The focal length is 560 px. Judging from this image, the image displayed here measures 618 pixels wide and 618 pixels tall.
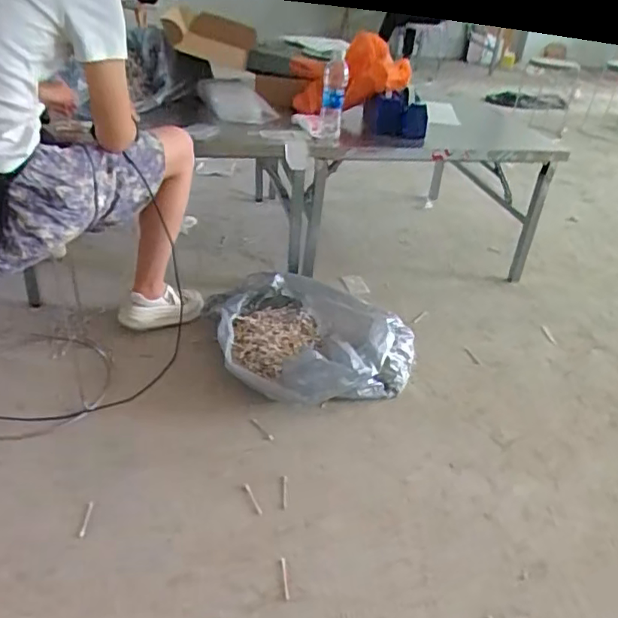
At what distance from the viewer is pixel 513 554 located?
105.1 centimetres

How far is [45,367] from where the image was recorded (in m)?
1.388

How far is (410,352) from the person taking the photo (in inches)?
56.37

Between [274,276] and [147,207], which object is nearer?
[147,207]

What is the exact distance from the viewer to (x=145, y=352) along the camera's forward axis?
56.70 inches

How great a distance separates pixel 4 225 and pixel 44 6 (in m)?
0.351

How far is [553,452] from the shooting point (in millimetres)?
1297

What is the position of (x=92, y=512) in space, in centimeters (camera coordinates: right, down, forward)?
(-40.0, 37.5, 103.7)

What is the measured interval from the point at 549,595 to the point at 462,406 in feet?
1.649

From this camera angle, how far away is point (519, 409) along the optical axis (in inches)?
55.74

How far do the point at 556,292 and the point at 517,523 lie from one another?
101.3cm

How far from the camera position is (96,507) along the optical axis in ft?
3.427

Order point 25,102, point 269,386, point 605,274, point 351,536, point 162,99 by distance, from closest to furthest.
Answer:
1. point 25,102
2. point 351,536
3. point 269,386
4. point 162,99
5. point 605,274

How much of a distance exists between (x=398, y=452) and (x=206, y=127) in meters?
0.990

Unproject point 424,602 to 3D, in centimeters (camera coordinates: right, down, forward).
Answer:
(19.6, 49.9, 95.6)

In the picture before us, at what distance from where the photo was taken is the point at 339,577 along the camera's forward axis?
972mm

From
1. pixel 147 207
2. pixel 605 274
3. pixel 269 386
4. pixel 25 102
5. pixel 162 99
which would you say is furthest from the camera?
pixel 605 274

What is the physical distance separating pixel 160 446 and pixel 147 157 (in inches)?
23.87

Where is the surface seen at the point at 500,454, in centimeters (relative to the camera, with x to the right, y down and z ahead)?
(43.9, 33.4, 129.1)

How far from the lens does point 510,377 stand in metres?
1.521

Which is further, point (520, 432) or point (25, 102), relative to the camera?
point (520, 432)

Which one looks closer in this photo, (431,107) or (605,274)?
(431,107)

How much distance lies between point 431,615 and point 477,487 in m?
0.321
